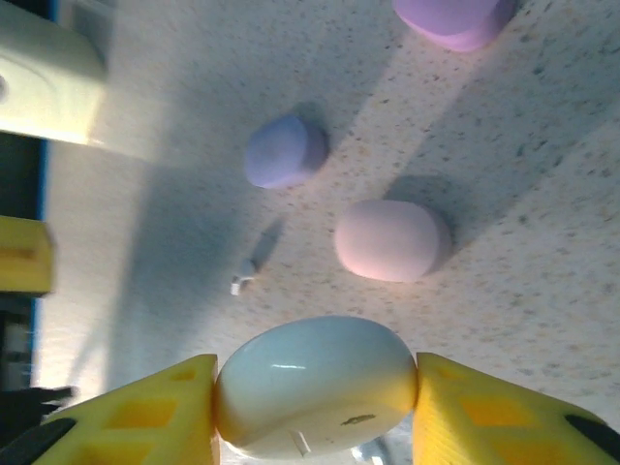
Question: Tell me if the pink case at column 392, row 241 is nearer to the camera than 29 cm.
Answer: yes

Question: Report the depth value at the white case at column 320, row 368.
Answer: 7.4 cm

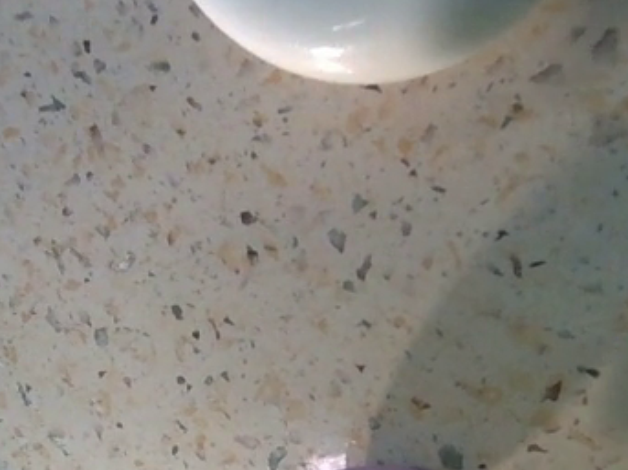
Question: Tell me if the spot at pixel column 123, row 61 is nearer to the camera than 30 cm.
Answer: yes

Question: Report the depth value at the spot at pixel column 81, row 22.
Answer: 10.9 cm

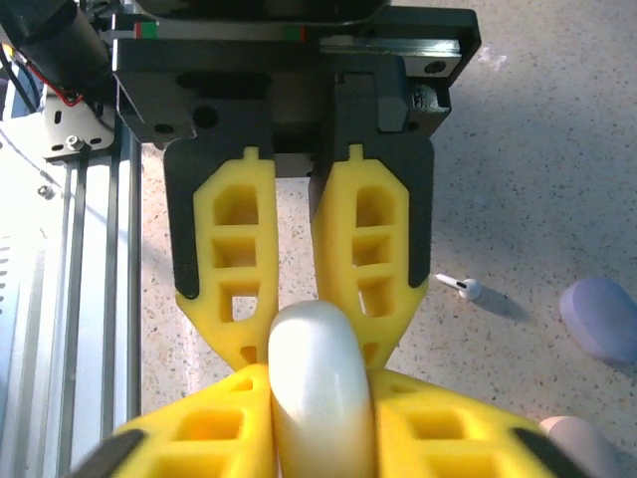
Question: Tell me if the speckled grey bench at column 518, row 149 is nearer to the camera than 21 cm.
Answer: no

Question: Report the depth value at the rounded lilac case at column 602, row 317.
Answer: 25.7 cm

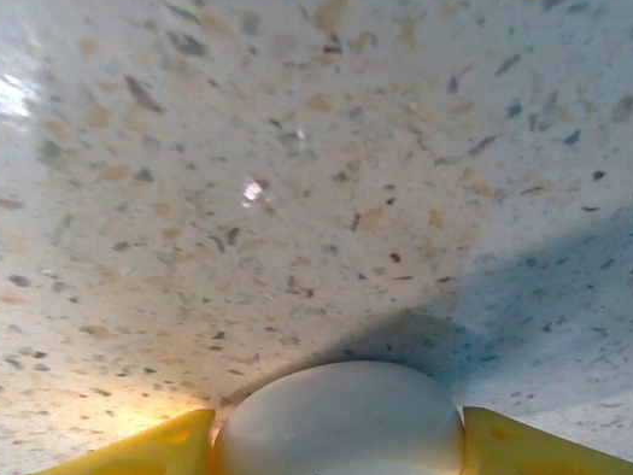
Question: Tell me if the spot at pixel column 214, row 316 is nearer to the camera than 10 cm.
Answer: yes

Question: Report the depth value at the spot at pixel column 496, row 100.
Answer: 5.5 cm

